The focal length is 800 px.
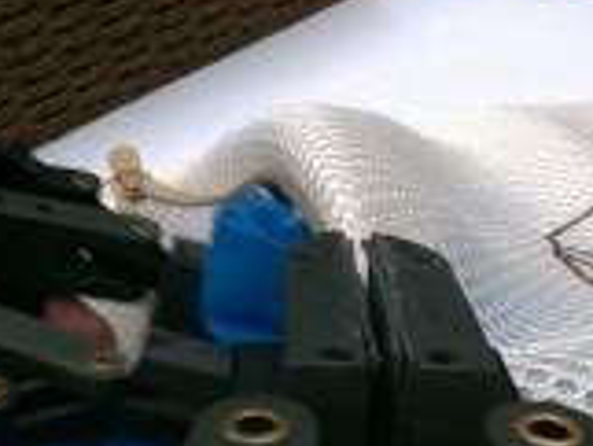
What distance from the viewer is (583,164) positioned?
1.021 feet

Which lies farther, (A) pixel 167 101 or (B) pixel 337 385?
(A) pixel 167 101

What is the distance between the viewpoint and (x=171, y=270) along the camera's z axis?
195mm

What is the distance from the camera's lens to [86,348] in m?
0.150

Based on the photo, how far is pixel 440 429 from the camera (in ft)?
0.256

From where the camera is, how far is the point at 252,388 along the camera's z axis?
8.8 centimetres

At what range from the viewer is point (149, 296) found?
0.645 ft

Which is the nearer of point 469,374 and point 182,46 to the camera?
point 469,374

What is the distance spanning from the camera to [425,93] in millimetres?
395

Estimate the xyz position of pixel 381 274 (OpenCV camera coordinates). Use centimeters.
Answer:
(1.1, 0.7, 10.4)

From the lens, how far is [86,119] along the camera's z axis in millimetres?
404

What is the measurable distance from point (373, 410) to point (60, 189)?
13.7 cm

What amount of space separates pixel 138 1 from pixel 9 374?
293mm

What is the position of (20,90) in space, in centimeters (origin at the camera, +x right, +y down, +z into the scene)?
(-12.9, -6.1, 37.6)

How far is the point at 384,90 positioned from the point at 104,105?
14.1cm

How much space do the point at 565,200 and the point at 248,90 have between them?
7.27 inches

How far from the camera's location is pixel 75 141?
394mm

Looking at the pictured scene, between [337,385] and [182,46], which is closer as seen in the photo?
[337,385]

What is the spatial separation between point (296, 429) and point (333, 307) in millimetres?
25

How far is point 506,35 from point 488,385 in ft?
1.287

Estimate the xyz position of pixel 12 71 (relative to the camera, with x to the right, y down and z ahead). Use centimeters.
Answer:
(-13.0, -6.9, 37.0)
